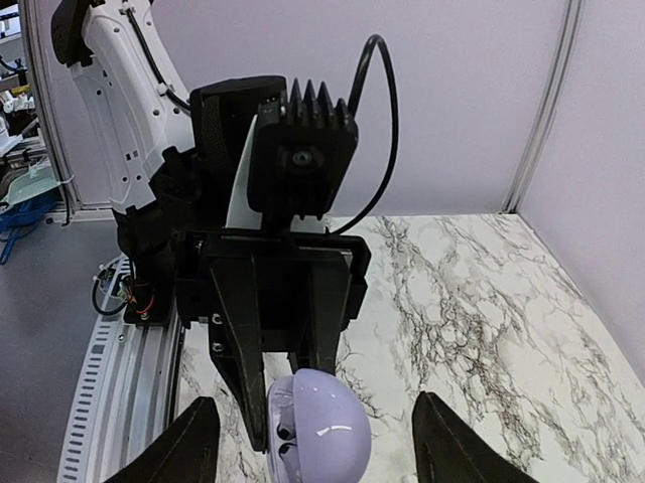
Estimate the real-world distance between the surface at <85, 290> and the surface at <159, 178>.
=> About 33.9 cm apart.
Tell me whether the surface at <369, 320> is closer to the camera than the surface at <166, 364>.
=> Nope.
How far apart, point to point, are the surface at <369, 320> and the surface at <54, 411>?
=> Estimated: 44.4 cm.
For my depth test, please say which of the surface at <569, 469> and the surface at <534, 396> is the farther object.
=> The surface at <534, 396>, it's more distant.
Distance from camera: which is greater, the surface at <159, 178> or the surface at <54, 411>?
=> The farther one is the surface at <54, 411>.
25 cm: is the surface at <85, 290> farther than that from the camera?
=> Yep.
